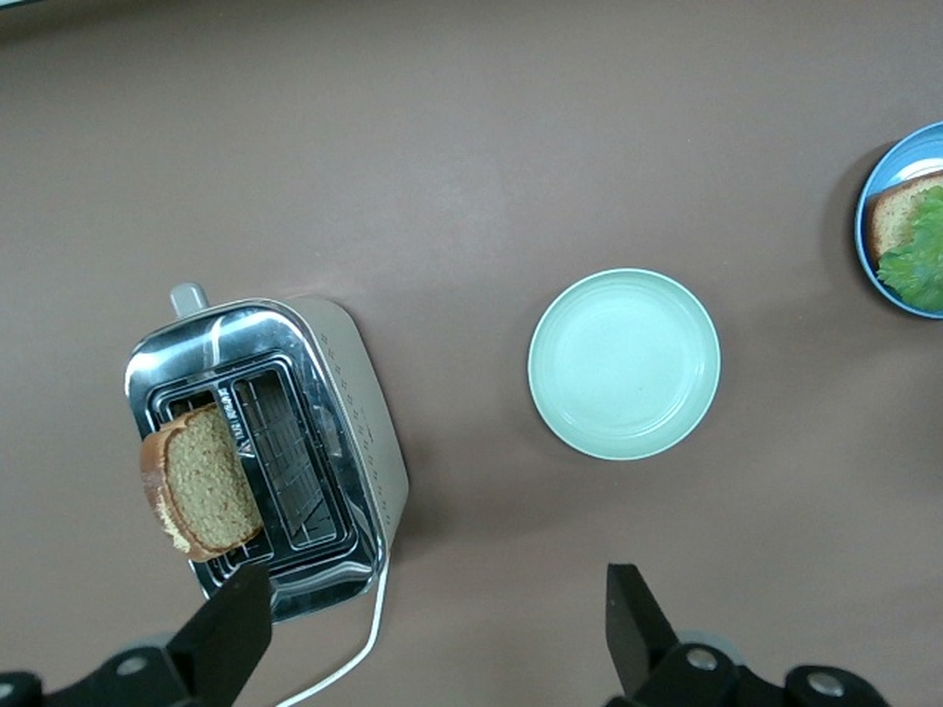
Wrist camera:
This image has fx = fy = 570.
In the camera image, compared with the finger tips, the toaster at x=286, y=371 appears higher.
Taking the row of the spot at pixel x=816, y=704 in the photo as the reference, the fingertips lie above it.
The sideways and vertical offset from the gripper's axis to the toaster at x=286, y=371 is 5 inches to the left and 1 inch up.
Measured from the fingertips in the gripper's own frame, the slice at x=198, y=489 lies 7 inches to the left, 2 inches down and 9 inches forward.
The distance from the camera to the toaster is 17 inches.
